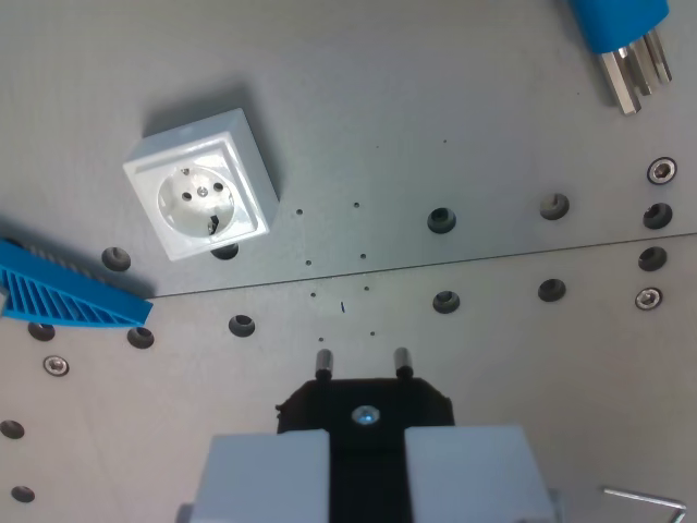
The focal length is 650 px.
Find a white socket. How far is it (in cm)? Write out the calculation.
Location: (197, 174)
Endpoints: (143, 204), (263, 167)
Size in pixels = sqrt((263 - 143)**2 + (204 - 167)**2) = 126 px
True size ~ 7.2 cm
Distance = focal length * true size / size in pixels = 650 * 7.2 / 126 = 37.1 cm
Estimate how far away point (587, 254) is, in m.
0.432
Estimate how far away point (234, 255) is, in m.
0.430
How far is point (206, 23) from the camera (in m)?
0.364
